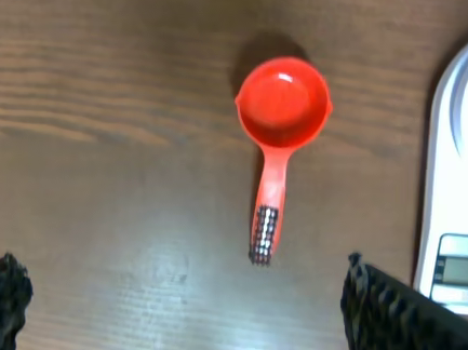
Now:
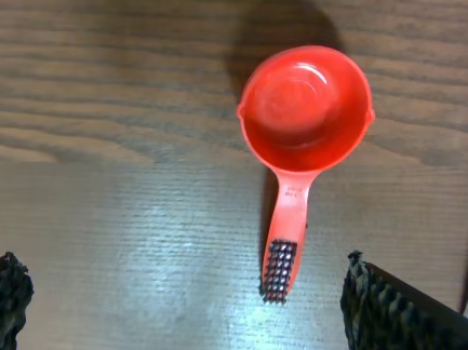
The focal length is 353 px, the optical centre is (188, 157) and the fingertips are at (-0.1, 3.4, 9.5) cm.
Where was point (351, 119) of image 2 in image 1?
[316, 111]
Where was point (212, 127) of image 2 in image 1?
[216, 120]
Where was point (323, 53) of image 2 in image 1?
[295, 62]
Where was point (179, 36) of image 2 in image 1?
[197, 54]
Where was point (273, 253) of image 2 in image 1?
[260, 218]
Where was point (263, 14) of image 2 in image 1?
[256, 43]
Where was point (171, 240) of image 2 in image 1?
[179, 208]
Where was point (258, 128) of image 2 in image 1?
[250, 115]
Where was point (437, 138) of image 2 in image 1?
[383, 137]
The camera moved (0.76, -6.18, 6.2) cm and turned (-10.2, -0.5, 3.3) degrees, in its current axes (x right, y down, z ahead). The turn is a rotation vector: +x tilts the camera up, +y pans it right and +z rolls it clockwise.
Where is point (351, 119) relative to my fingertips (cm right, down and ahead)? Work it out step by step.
Match in image 1: (316, 111)
Lens distortion: small
Corrected for the turn = (316, 111) rotated by (10.2, 0.5, -3.3) degrees = (320, 37)
Parallax in y = 37 - 119 = -82 px
Pixels from centre = 37 - 157 = -120 px
Depth = (focal length * move down - pixels from centre * move ahead) / parallax = (353 * (-6.18) - (-120) * 6.2) / (-82) = (-2181.54 - (-744)) / (-82) = -1437.54 / (-82) = 17.5 cm
Right of the camera = (x - centre x) * depth / focal length = (351 - 188) * 17.5 / 353 = 8.1 cm
Down from the camera = (y - centre y) * depth / focal length = (119 - 157) * 17.5 / 353 = -1.9 cm
Offset = (right, down, depth) - fingertips = (8.1, -1.9, 17.5) - (-0.1, 3.4, 9.5) = (8.2, -5.3, 8.0) cm
If I closed now, would that point be between the fingertips? no
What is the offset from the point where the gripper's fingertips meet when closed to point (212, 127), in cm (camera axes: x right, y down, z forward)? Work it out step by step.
Match in image 1: (216, 120)
Lens distortion: small
Corrected for the turn = (216, 120) rotated by (10.2, 0.5, -3.3) degrees = (216, 53)
Parallax in y = 53 - 127 = -74 px
Pixels from centre = 53 - 157 = -104 px
Depth = (focal length * move down - pixels from centre * move ahead) / parallax = (353 * (-6.18) - (-104) * 6.2) / (-74) = (-2181.54 - (-644.8)) / (-74) = -1536.74 / (-74) = 20.8 cm
Right of the camera = (x - centre x) * depth / focal length = (212 - 188) * 20.8 / 353 = 1.4 cm
Down from the camera = (y - centre y) * depth / focal length = (127 - 157) * 20.8 / 353 = -1.8 cm
Offset = (right, down, depth) - fingertips = (1.4, -1.8, 20.8) - (-0.1, 3.4, 9.5) = (1.5, -5.2, 11.3) cm
If I closed now, would that point be between the fingertips? no
